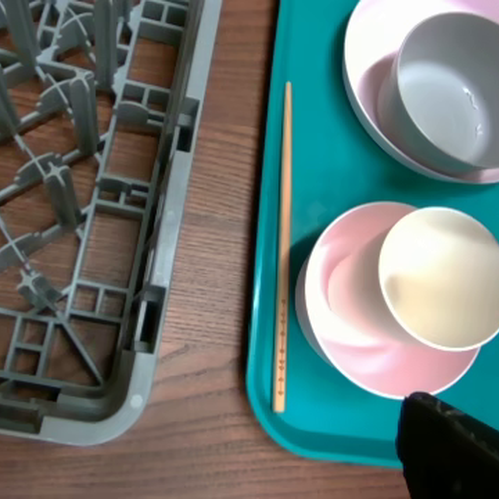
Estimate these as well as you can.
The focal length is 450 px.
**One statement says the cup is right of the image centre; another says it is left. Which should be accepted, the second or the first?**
the first

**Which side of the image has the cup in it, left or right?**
right

